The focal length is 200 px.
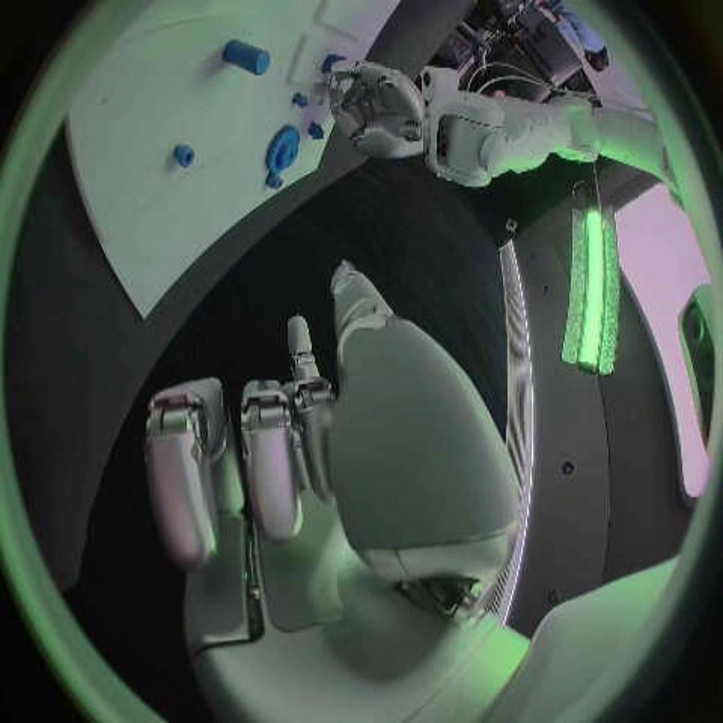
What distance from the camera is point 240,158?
170mm

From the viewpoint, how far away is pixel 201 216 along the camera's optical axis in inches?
6.79

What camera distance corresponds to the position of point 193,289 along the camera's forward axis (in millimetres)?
248

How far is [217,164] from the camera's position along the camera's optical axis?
14.7 cm

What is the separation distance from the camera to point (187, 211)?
14.9cm

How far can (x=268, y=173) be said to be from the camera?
9.31 inches

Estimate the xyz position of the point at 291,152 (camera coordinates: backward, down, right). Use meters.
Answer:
(-0.223, -0.237, -0.091)

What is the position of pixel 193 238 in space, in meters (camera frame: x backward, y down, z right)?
(-0.182, -0.118, -0.195)

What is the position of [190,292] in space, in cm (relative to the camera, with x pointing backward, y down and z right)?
(-24.3, -8.3, -25.1)

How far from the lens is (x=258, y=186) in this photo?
9.32 inches

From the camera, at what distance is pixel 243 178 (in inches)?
7.79

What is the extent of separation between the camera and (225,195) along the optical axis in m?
0.19
